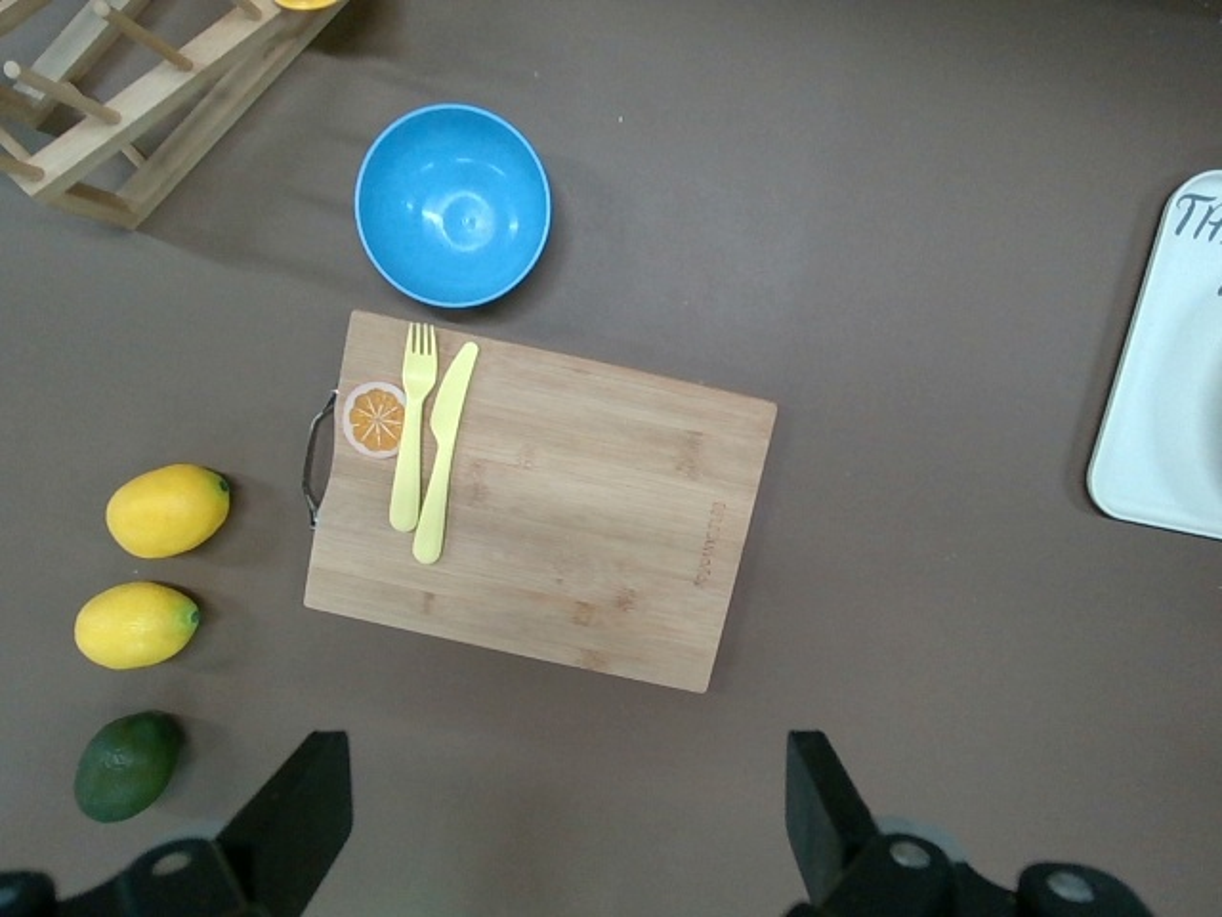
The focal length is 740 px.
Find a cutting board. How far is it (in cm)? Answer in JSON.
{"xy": [573, 516], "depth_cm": 57.0}
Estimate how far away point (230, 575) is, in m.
0.59
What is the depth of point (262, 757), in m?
0.61
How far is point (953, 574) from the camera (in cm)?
58.7
